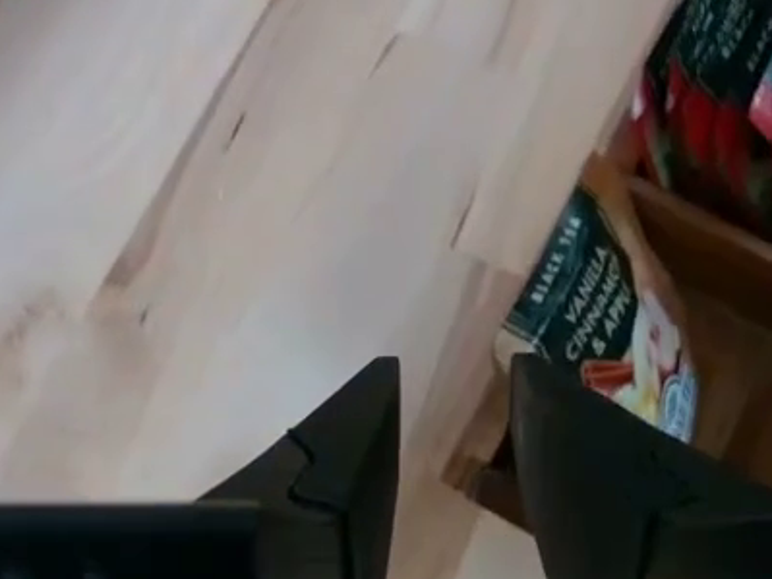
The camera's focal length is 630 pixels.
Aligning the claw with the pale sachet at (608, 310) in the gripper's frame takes 0.033 m to the right and 0.004 m up.
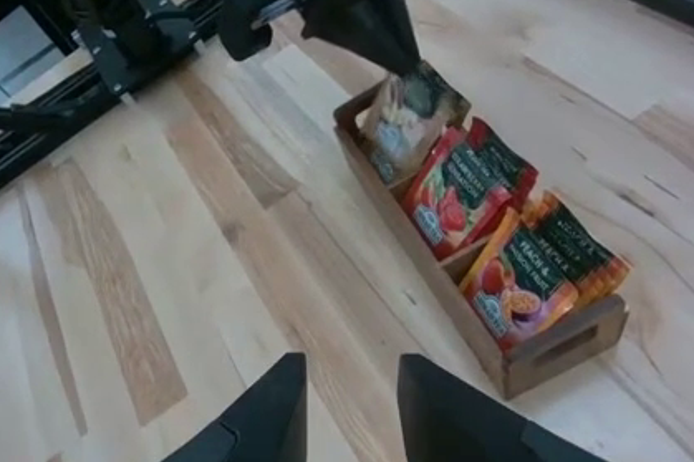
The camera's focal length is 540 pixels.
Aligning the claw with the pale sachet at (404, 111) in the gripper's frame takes 0.064 m to the right and 0.033 m up.
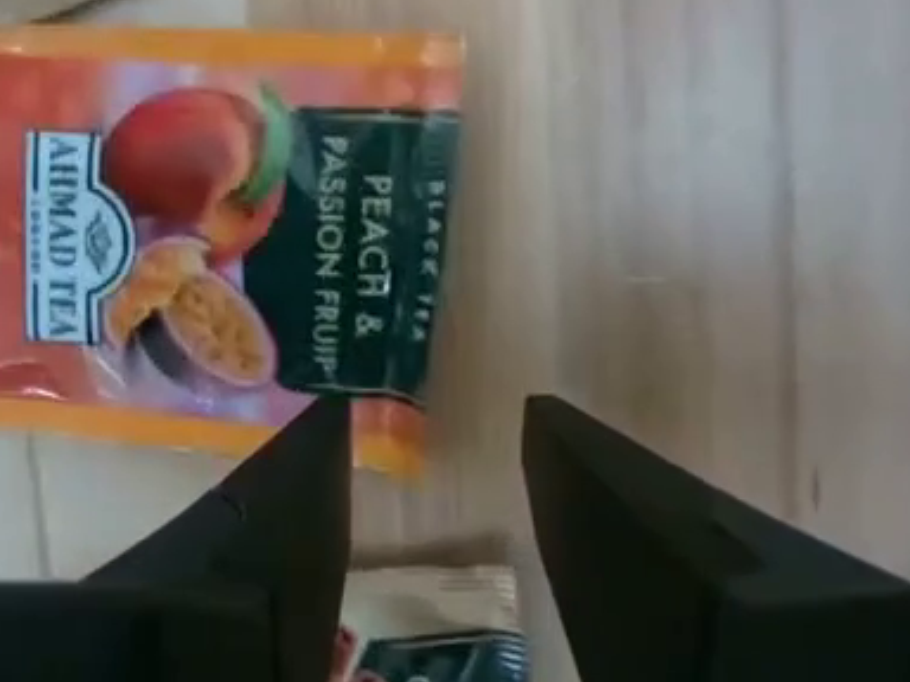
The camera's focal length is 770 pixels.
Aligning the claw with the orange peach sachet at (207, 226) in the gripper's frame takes 0.034 m to the left and 0.024 m up.
